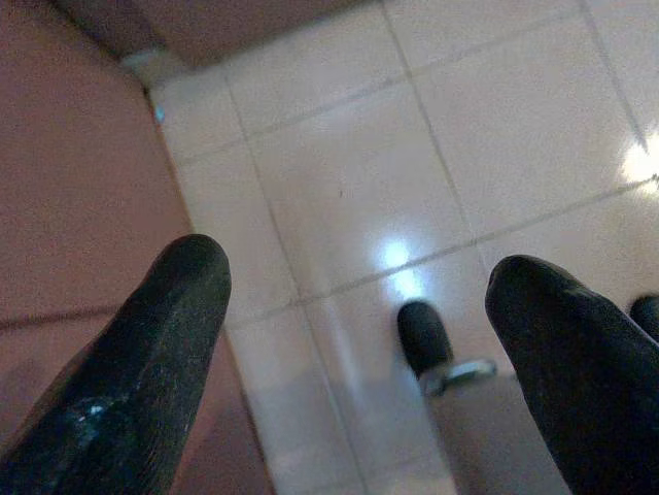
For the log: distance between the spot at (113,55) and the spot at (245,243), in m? Around 0.346 meters.
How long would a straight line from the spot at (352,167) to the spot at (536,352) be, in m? Around 0.606 meters.
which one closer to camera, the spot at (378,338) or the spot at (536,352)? The spot at (536,352).
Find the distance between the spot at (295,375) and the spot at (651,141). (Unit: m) Around 0.662 meters.
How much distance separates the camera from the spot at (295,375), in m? Around 0.650 meters.
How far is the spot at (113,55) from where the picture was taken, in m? Around 0.624 meters.
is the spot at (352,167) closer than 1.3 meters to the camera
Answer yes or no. Yes.
